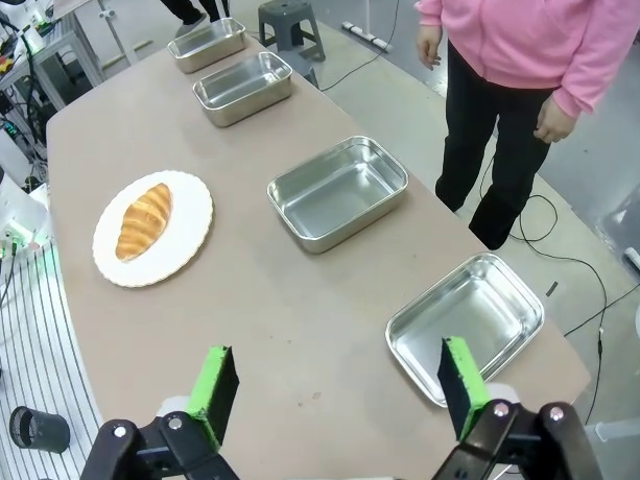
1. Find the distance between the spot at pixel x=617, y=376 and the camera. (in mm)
1112
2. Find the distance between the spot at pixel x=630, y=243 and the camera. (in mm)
1388
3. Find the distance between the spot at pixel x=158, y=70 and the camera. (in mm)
852
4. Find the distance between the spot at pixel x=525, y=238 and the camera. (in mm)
1488
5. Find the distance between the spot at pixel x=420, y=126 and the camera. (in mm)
1895
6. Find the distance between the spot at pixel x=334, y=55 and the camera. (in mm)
2332
